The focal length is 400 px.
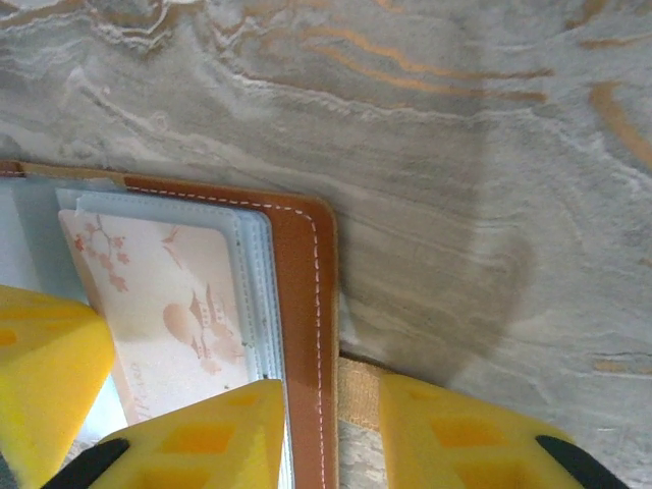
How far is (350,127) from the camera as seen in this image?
0.076 m

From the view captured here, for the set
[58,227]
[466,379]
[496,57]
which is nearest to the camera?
[496,57]

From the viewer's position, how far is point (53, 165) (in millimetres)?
115

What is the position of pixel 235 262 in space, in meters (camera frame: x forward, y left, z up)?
(0.089, 0.021, -0.004)

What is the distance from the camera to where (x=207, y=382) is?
0.111 metres

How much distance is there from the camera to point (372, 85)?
0.071 m

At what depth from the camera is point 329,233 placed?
8.3 centimetres

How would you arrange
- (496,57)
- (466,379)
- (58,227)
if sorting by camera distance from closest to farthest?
1. (496,57)
2. (466,379)
3. (58,227)

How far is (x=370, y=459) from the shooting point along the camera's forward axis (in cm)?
11.1

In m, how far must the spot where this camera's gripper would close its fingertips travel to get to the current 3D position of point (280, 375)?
0.015

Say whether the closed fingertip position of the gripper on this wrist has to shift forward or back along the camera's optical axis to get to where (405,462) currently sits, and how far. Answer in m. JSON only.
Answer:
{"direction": "back", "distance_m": 0.027}

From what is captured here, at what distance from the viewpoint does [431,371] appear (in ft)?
0.298

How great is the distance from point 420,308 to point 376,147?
0.035m

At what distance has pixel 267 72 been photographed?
78 mm

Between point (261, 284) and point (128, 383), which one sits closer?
point (261, 284)

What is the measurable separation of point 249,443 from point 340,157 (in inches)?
2.12

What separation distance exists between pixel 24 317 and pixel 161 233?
0.044 meters

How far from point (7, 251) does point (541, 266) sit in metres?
0.143

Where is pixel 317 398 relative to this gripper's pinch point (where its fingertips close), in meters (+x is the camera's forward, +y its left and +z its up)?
(0.008, 0.004, -0.004)

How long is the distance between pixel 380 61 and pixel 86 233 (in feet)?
0.285

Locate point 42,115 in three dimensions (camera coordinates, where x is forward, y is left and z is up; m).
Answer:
(0.109, 0.079, 0.036)

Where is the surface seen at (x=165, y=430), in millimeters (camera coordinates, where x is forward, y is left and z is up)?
(68, 28, -32)

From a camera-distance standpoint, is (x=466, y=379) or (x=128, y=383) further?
(x=128, y=383)

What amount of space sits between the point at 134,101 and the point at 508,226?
0.088 metres

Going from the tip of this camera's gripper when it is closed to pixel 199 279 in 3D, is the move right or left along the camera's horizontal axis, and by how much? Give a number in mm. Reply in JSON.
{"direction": "left", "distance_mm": 32}

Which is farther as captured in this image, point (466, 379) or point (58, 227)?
point (58, 227)

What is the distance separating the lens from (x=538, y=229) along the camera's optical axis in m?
0.070
